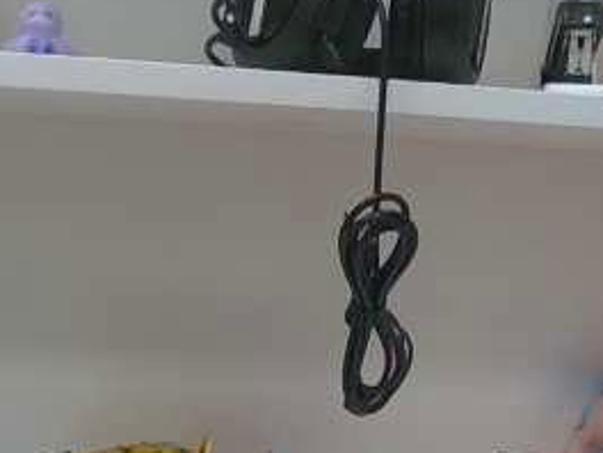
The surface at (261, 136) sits 71.0 centimetres from the camera.
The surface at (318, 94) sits 48.3 centimetres from the camera.
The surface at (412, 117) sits 51.4 centimetres from the camera.
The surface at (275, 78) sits 47.9 centimetres from the camera.
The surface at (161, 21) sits 70.1 centimetres from the camera.
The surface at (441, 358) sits 74.8 centimetres from the camera.
